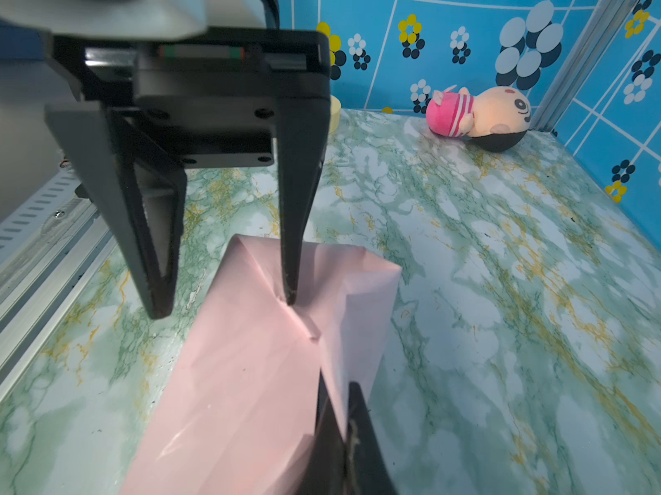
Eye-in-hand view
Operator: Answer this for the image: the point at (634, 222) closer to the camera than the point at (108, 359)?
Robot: no
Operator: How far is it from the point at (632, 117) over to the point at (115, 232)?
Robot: 72.3 centimetres
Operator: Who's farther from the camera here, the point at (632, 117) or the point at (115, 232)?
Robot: the point at (632, 117)
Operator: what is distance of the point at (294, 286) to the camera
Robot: 12.2 centimetres
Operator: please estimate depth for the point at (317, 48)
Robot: 10.7 centimetres
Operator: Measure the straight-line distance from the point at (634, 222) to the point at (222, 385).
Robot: 63.9 centimetres
